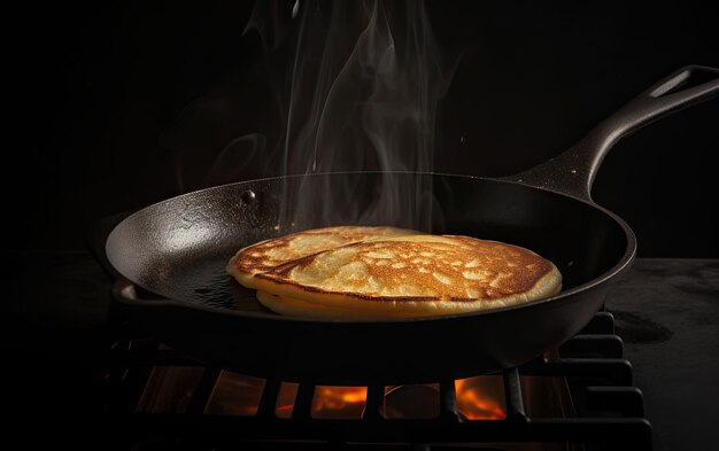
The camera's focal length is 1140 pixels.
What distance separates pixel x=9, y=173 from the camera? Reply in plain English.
Somewhere near 792 mm.
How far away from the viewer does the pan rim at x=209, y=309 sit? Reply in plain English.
Approximately 462 mm.
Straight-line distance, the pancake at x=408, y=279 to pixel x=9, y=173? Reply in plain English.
That's roughly 350 mm.
